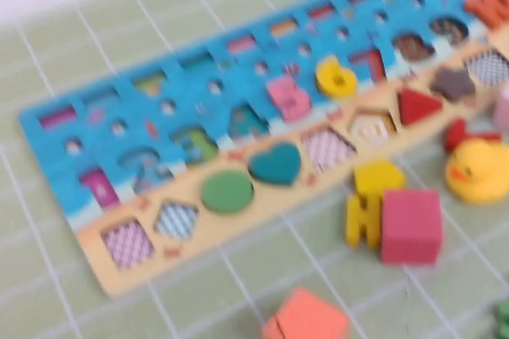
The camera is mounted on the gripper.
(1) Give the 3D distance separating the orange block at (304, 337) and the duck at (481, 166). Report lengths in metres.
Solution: 0.165 metres.
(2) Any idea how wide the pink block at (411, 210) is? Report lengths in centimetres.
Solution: 3.6 centimetres.
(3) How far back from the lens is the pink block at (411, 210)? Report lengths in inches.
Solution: 17.3 inches.
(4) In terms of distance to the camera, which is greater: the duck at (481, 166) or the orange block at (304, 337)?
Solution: The duck.
